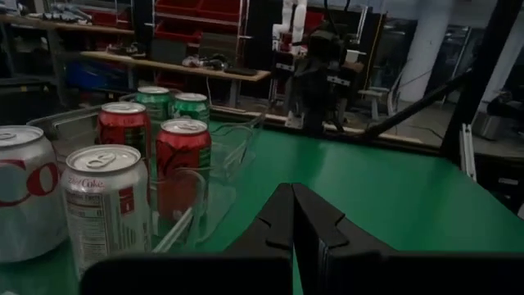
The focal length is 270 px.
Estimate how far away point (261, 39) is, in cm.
338.1
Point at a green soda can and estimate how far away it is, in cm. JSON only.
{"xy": [190, 107], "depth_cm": 45.1}
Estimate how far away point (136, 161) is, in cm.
22.7
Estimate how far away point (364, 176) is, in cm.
54.5
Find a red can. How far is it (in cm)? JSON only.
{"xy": [184, 138], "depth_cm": 30.4}
